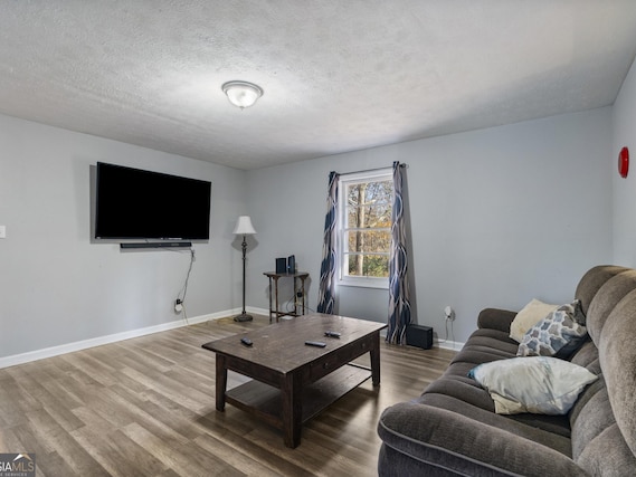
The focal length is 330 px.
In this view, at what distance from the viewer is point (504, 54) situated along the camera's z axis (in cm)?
208

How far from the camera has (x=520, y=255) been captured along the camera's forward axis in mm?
3229

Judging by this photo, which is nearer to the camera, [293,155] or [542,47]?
[542,47]

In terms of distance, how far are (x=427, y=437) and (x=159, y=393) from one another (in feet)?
7.50

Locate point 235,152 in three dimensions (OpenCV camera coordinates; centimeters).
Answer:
(-111, -116, 444)

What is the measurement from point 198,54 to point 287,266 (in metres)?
3.08

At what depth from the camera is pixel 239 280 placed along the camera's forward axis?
17.9ft

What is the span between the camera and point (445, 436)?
1.02 metres

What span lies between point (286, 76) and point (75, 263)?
10.2 feet

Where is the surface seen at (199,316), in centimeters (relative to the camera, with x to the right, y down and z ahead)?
(-175, 116, 487)

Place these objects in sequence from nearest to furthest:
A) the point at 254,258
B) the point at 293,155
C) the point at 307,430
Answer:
the point at 307,430, the point at 293,155, the point at 254,258

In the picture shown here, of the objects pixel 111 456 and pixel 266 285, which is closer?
pixel 111 456

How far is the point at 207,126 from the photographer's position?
11.3 feet

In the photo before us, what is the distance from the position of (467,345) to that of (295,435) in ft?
4.34

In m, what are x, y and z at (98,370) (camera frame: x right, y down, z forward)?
(-2.01, 1.21, 3.04)

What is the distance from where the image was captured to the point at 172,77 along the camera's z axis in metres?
2.39

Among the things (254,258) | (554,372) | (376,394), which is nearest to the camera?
(554,372)

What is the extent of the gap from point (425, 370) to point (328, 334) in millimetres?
1129

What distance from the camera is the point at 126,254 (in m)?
4.07

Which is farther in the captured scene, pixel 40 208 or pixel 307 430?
pixel 40 208

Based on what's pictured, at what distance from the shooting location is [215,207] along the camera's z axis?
16.7 feet

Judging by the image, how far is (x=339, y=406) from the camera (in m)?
2.37

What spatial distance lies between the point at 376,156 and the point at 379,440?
3151 millimetres
